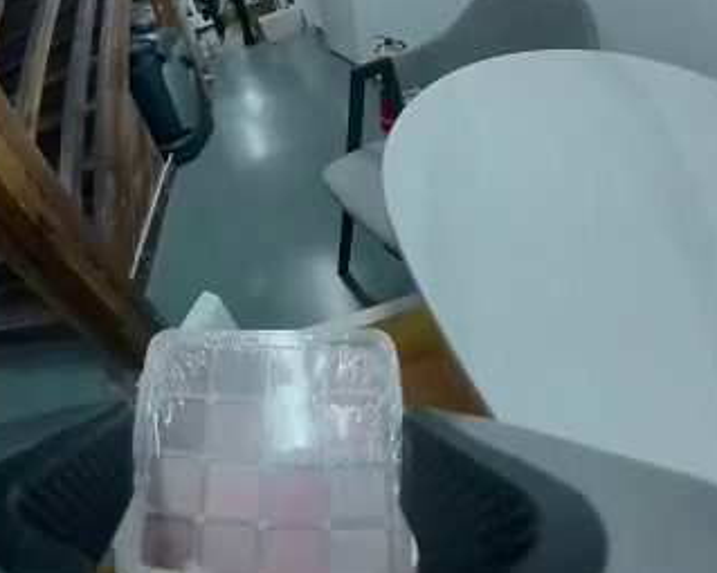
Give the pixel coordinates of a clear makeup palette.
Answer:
(270, 475)

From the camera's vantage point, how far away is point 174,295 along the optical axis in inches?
44.43

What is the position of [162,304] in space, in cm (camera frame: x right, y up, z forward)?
(-70.0, -8.1, 110.2)

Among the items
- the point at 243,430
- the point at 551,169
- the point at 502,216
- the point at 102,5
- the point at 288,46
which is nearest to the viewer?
the point at 243,430

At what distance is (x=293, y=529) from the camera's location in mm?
86

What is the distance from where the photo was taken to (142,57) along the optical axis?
121.9 centimetres

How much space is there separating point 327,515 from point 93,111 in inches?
59.31

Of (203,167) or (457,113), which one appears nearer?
(457,113)

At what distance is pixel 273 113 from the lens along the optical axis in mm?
2010

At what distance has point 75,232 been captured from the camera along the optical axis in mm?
581

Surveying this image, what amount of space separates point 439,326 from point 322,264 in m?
1.062

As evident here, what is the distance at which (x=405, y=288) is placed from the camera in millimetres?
1112

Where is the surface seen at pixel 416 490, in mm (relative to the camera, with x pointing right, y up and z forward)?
(17, -55, 88)

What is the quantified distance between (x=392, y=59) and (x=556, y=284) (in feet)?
2.524

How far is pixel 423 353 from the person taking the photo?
0.386 meters

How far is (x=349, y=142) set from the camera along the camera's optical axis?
2.673ft

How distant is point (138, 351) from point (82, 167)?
569 mm

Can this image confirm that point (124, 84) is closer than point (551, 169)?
No
